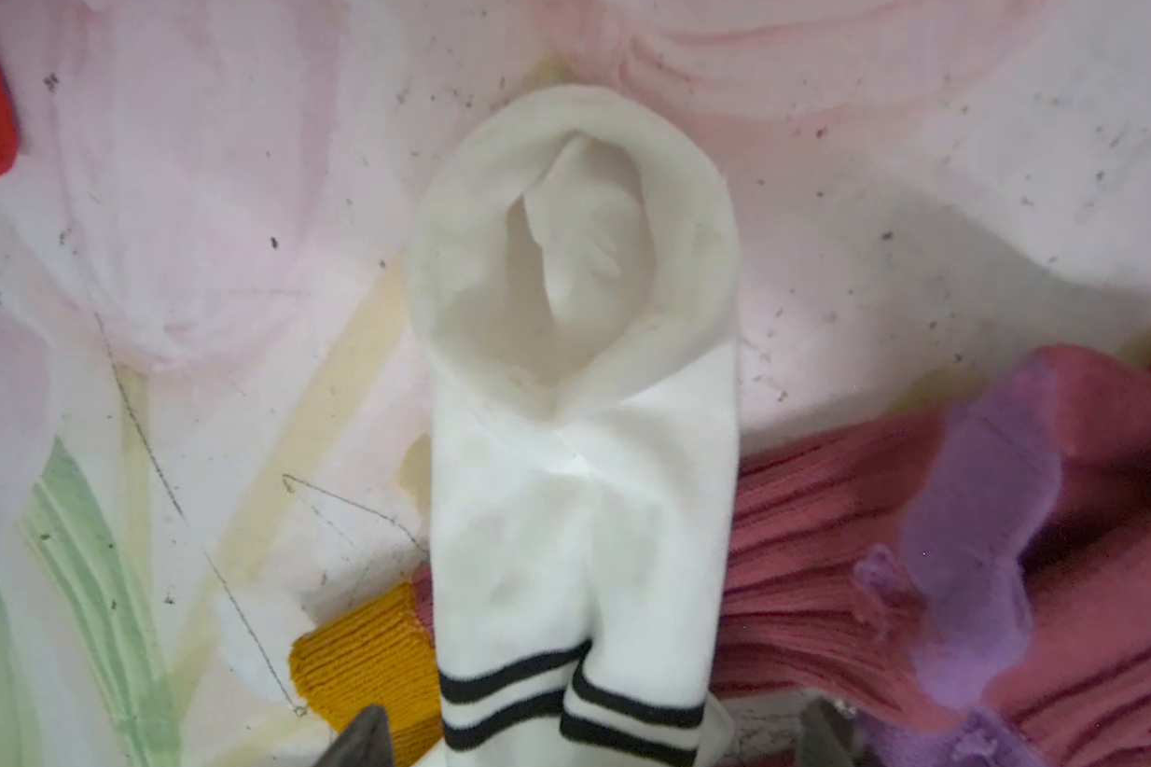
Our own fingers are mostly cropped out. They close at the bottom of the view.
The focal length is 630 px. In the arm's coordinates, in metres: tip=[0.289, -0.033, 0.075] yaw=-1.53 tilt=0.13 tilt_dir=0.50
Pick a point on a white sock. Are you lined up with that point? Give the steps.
White sock: pixel (544, 623)
Spot straight below the gripper: (607, 575)
Offset right in the picture ≈ -0.014 m
Offset up in the picture ≈ -0.012 m
Picture right, in the arm's axes = (cos(yaw), sin(yaw)) = (cos(-1.53), sin(-1.53)) = (0.041, -0.999)
Picture up, in the arm's axes = (-sin(yaw), cos(yaw)) = (0.999, 0.041)
Move = offset right × picture right + offset up × picture up = -0.014 × (0.041, -0.999) + (-0.012) × (0.999, 0.041) = (-0.013, 0.013) m
New position = tip + move = (0.289, -0.033) + (-0.013, 0.013) = (0.276, -0.020) m
Distance to move = √((-0.013)² + 0.013²) = 0.018 m
Lined up (within 0.02 m)? 0.018 < 0.02, so yes
